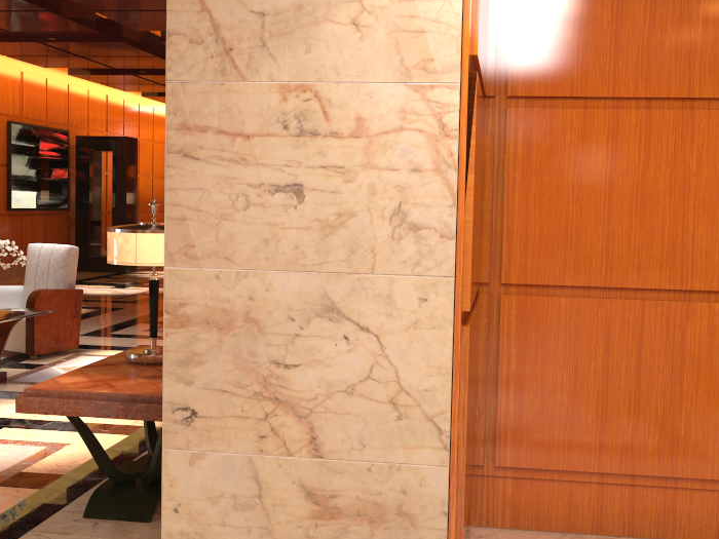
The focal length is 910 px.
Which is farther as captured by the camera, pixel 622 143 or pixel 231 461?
pixel 622 143

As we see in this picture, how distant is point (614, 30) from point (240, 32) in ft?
5.60

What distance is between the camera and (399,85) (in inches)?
110

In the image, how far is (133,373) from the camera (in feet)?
14.0

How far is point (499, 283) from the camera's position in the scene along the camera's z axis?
3924mm

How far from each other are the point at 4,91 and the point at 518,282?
42.3 feet

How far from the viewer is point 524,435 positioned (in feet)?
12.9

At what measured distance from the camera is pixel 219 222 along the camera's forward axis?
2.93 metres

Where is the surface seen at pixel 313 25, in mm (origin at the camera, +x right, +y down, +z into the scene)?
(-142, -762, 2832)

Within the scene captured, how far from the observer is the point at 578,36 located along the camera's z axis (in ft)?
12.4

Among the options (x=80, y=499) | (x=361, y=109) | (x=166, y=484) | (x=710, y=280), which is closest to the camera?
(x=361, y=109)

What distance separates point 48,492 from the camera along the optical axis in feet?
14.5

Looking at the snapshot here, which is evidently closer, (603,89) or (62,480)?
(603,89)

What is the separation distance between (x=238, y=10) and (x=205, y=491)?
155 centimetres

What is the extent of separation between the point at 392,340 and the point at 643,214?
4.92 ft

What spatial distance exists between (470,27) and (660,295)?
64.0 inches

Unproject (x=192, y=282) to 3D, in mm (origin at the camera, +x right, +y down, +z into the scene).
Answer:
(-537, 43, 2953)

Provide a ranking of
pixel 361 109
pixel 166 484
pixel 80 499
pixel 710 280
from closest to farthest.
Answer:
pixel 361 109 → pixel 166 484 → pixel 710 280 → pixel 80 499

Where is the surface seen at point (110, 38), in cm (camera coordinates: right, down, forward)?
(-302, -281, 1111)

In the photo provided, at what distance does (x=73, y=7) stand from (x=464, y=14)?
8.10m

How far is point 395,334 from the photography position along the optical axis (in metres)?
2.86

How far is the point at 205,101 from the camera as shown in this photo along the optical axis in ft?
9.52

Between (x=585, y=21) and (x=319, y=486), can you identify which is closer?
(x=319, y=486)
